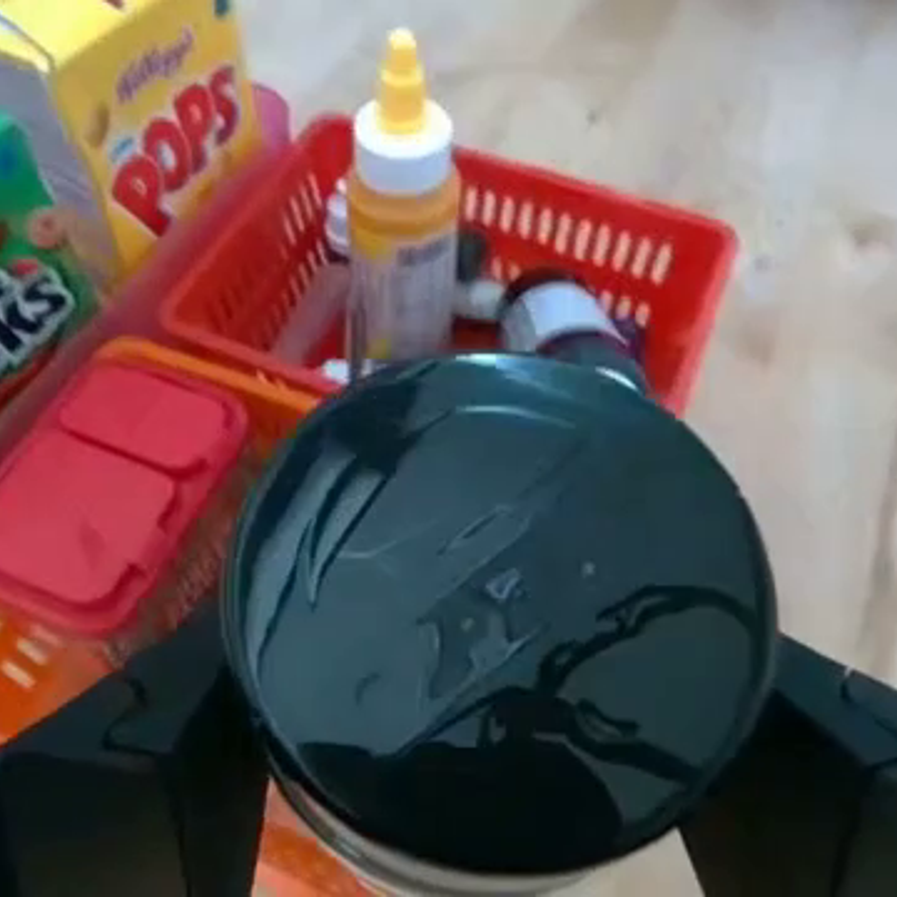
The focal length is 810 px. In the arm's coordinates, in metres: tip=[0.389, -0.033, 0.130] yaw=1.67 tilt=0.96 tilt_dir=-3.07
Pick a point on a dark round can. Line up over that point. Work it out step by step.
Dark round can: pixel (502, 599)
Where the gripper would land: (457, 597)
Offset right in the picture: about 0.000 m
Offset up in the picture: about -0.015 m
Picture right, in the arm's axes = (cos(yaw), sin(yaw)) = (cos(1.67), sin(1.67)) = (-0.099, 0.995)
Picture up, in the arm's axes = (-sin(yaw), cos(yaw)) = (-0.995, -0.099)
Move = offset right * picture right + offset up * picture up = 0.000 * (-0.099, 0.995) + (-0.015) * (-0.995, -0.099) = (0.015, 0.001) m
Target = tip + move = (0.389, -0.033) + (0.015, 0.001) = (0.404, -0.032) m
Length of the move = sqrt(0.015^2 + 0.001^2) = 0.015 m
Already lined up (within 0.02 m)? 0.015 < 0.02, so yes
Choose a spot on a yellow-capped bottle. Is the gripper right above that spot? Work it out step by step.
Yellow-capped bottle: pixel (397, 203)
Where the gripper would land: (457, 597)
Offset right in the picture: about -0.005 m
Offset up in the picture: about 0.142 m
Picture right, in the arm's axes = (cos(yaw), sin(yaw)) = (cos(1.67), sin(1.67)) = (-0.099, 0.995)
Picture up, in the arm's axes = (-sin(yaw), cos(yaw)) = (-0.995, -0.099)
Move = offset right * picture right + offset up * picture up = -0.005 * (-0.099, 0.995) + 0.142 * (-0.995, -0.099) = (-0.141, -0.019) m
Target = tip + move = (0.389, -0.033) + (-0.141, -0.019) = (0.248, -0.052) m
Length of the move = sqrt((-0.141)^2 + (-0.019)^2) = 0.142 m
Lined up (within 0.02 m)? 0.142 >= 0.02, so no
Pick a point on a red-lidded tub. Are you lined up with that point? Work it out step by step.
Red-lidded tub: pixel (105, 487)
Where the gripper would land: (457, 597)
Offset right in the picture: about -0.069 m
Offset up in the picture: about 0.048 m
Picture right, in the arm's axes = (cos(yaw), sin(yaw)) = (cos(1.67), sin(1.67)) = (-0.099, 0.995)
Picture up, in the arm's axes = (-sin(yaw), cos(yaw)) = (-0.995, -0.099)
Move = offset right * picture right + offset up * picture up = -0.069 * (-0.099, 0.995) + 0.048 * (-0.995, -0.099) = (-0.041, -0.073) m
Target = tip + move = (0.389, -0.033) + (-0.041, -0.073) = (0.348, -0.106) m
Length of the move = sqrt((-0.041)^2 + (-0.073)^2) = 0.084 m
Lined up (within 0.02 m)? 0.084 >= 0.02, so no
